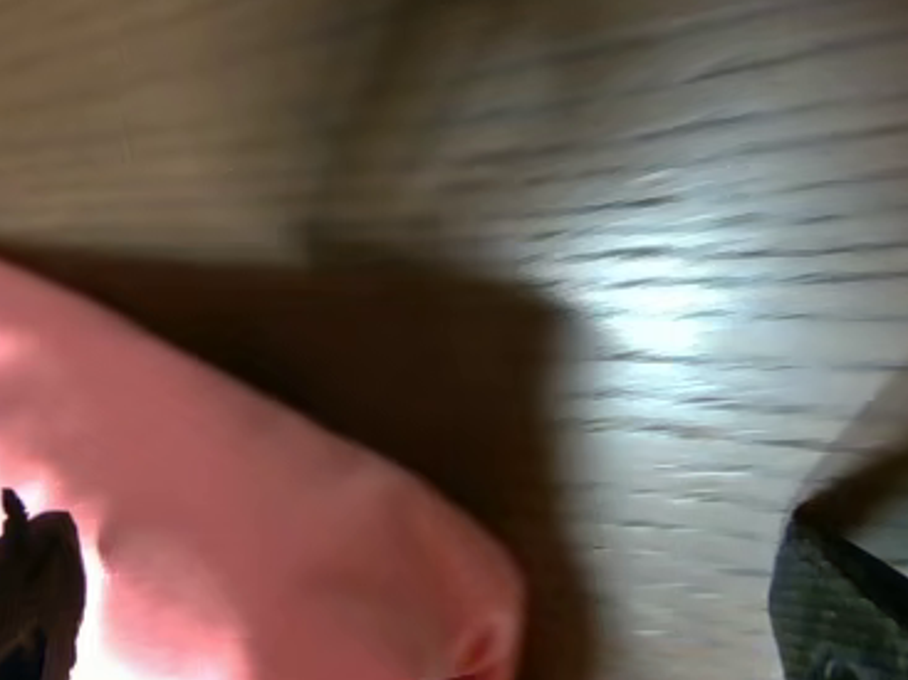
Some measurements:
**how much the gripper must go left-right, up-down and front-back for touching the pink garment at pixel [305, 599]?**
Move the gripper 1.6 centimeters to the left, 0.8 centimeters down and 0.5 centimeters forward.

